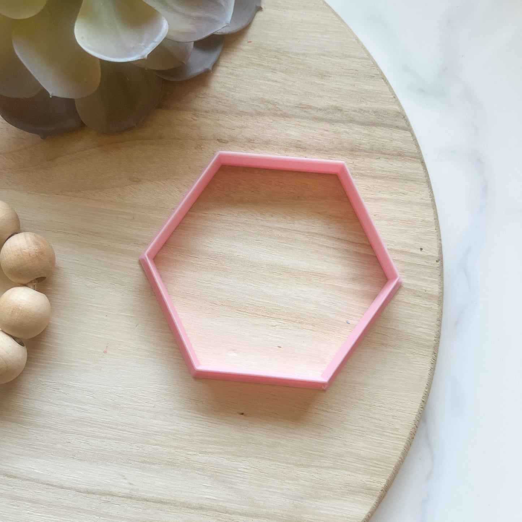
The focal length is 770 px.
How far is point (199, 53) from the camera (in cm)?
26.0
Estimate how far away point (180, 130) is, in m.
0.262
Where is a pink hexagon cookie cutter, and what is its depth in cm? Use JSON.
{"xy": [365, 225], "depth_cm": 25.8}
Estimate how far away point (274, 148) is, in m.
0.261
